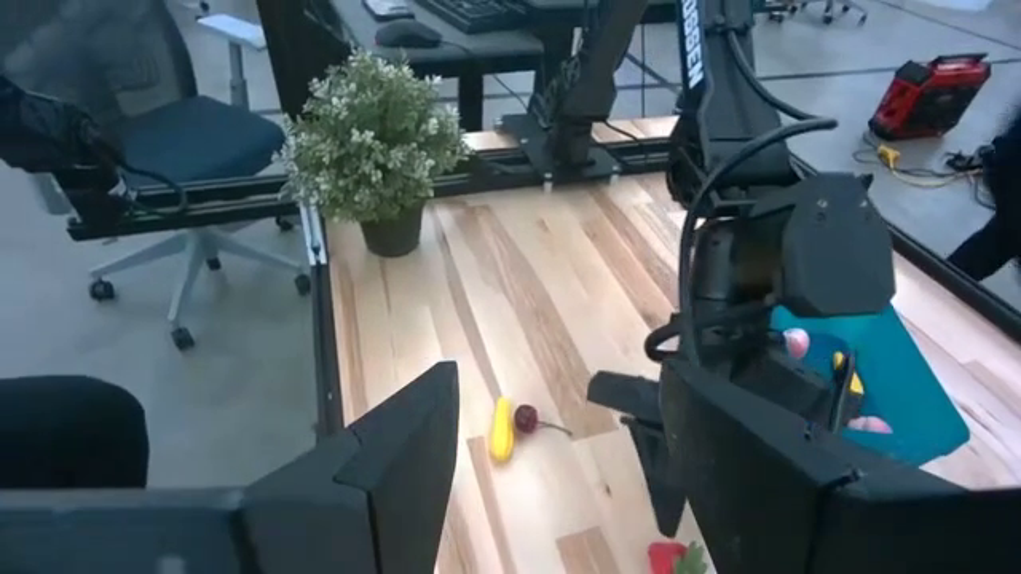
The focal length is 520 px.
Q1. Does the leafy green plant seen at 374,142 stretch wider than 20 centimetres? Write 1 for yes and 0 for no.
A1. 0

